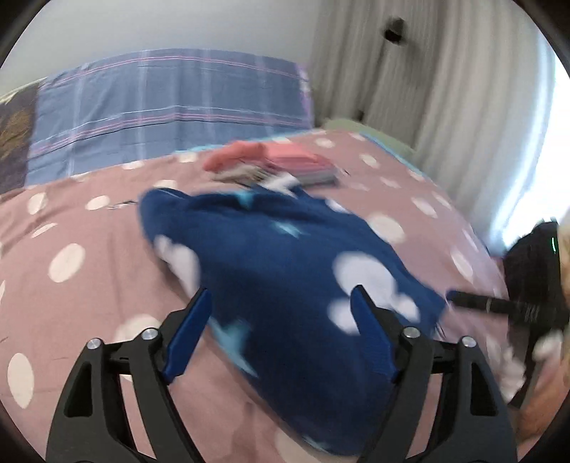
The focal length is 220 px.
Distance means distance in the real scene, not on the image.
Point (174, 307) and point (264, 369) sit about 12.0cm from each other.
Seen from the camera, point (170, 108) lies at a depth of 70.7cm.
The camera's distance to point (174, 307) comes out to 19.2cm.
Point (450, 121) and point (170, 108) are 134.5cm apart.
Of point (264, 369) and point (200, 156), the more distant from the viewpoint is point (200, 156).
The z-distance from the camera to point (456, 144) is 81.3cm.
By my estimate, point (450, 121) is 78.8cm from the camera.
